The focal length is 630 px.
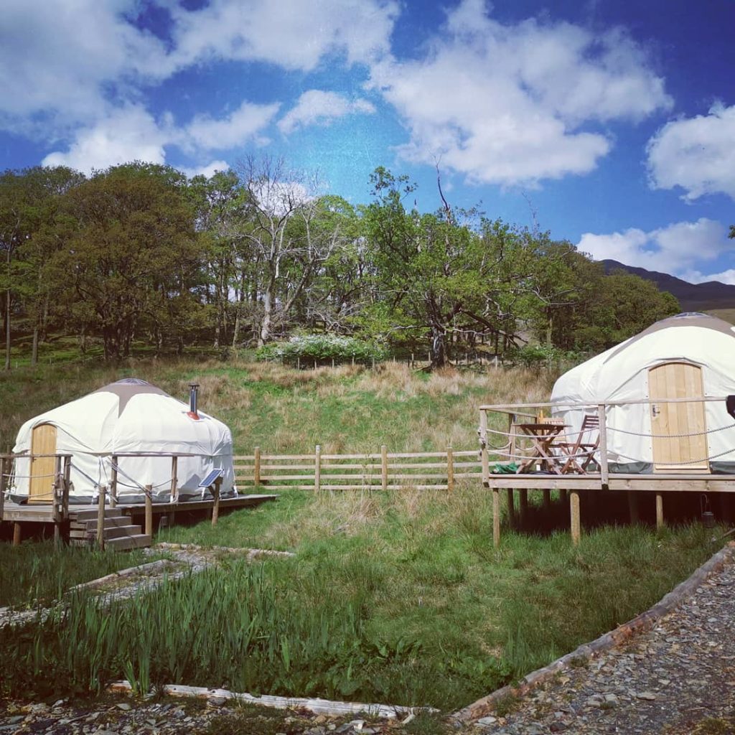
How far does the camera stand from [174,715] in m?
3.72

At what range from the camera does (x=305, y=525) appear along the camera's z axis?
1078 centimetres

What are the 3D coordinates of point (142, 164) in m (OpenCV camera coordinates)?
(-13.29, -11.97, 37.41)

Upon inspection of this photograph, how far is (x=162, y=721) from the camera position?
365cm

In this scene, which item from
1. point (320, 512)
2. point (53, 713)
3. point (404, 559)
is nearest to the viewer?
point (53, 713)

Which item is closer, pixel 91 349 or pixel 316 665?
pixel 316 665

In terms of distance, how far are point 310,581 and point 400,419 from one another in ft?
41.9

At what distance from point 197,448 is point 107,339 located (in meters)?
18.3

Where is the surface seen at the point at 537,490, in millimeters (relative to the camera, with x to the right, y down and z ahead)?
(3259, 2353, 12109)

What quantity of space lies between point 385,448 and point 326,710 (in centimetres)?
980

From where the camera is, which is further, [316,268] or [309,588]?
[316,268]

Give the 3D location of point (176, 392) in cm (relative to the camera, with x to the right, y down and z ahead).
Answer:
(-687, 92, 2277)

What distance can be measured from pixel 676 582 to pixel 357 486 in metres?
8.50

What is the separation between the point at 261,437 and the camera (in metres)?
18.5

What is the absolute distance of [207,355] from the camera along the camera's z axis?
31.5 m

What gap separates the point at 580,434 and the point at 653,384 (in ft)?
5.88

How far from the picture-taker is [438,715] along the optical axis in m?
3.64

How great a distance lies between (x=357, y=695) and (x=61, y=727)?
5.70 feet

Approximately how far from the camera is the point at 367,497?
1235cm

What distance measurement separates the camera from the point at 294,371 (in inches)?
1001

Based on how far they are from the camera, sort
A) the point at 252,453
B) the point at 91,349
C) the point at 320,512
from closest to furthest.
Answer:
the point at 320,512 < the point at 252,453 < the point at 91,349

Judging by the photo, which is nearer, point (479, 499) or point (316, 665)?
point (316, 665)

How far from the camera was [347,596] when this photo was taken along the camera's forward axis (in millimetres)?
6227
